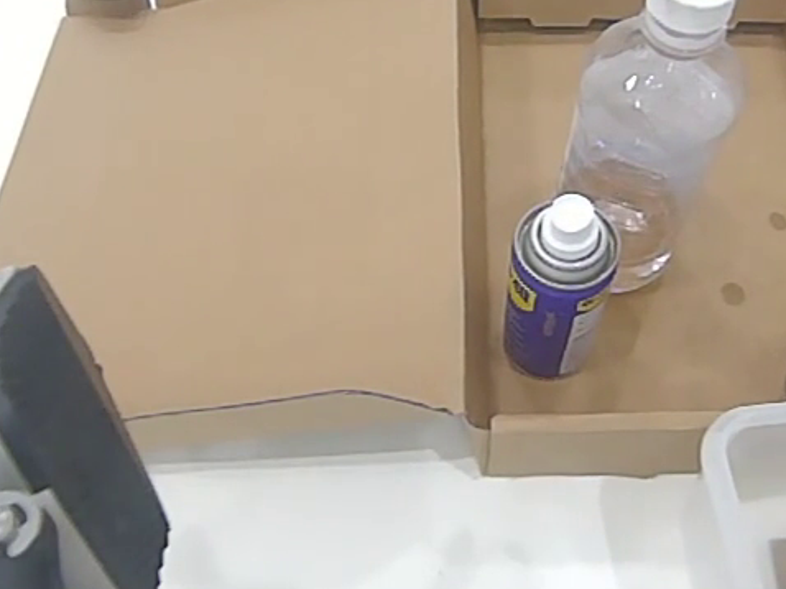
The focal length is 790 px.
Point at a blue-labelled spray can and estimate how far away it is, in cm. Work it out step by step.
Position in the image: (564, 254)
Edge pixels: (509, 278), (607, 292)
Apparent span = sqrt((607 - 509)^2 + (292 - 278)^2) = 99 px
Actual span: about 4.0 cm
Distance = focal length * actual span / apparent span = 790 * 4.0 / 99 = 31.9 cm
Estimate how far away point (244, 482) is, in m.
0.37
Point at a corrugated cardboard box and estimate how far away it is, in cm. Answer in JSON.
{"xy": [272, 188], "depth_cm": 40.8}
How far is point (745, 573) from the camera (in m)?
0.27
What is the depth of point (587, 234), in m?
0.31
